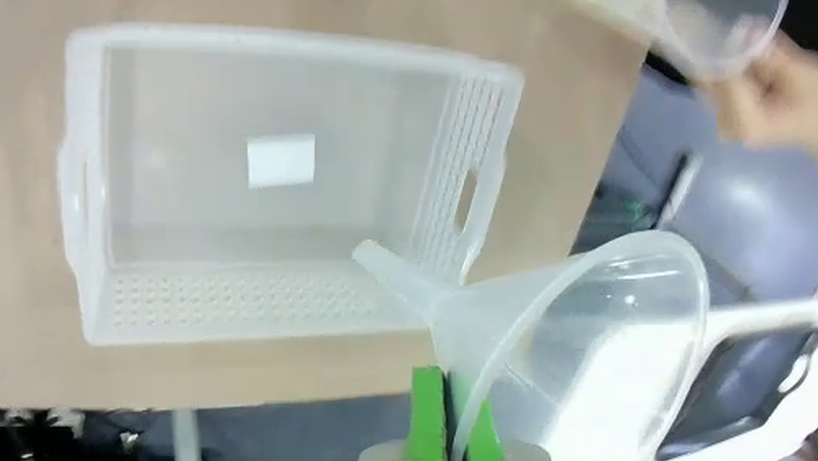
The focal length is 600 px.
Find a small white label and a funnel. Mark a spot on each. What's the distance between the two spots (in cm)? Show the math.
Small white label: at (276, 159), depth ≈ 43.3 cm
Funnel: at (579, 348), depth ≈ 17.5 cm
Difference across the image ≈ 18.9 cm
Depth difference = 43.3 - 17.5 = 25.8 cm
Straight-line distance = √(difference across the image² + depth difference²) = √(18.9² + 25.8²) = 32.0 cm
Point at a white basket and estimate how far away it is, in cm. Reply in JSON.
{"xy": [228, 163], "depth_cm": 41.9}
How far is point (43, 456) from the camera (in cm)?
126.2
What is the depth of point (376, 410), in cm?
182.2
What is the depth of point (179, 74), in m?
0.37
